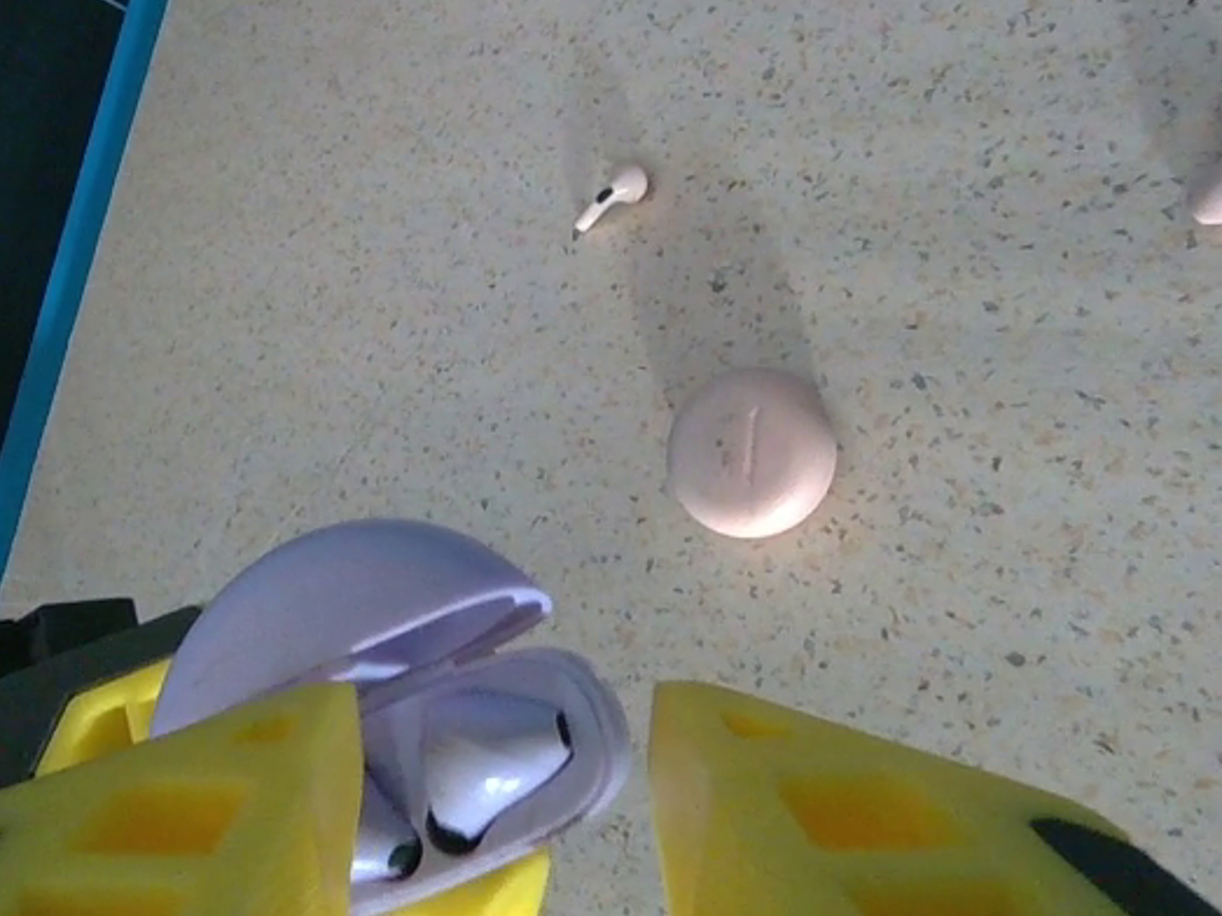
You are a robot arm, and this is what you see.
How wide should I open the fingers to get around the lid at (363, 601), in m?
0.017 m.
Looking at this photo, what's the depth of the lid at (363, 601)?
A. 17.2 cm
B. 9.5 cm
B.
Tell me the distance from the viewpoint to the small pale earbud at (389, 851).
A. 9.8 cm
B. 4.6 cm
A.
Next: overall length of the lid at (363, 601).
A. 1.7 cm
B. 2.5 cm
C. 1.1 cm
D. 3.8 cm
D.
